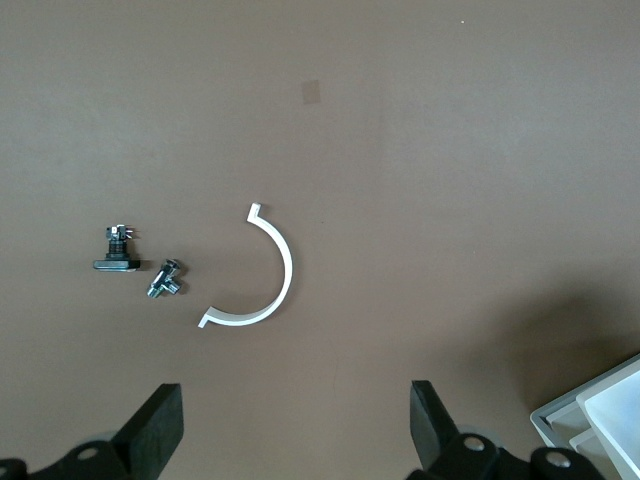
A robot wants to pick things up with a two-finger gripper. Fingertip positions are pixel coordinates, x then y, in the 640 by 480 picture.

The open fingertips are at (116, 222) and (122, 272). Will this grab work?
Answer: Yes

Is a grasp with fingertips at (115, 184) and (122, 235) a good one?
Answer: No

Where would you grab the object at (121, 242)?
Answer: [[105, 222], [135, 276]]

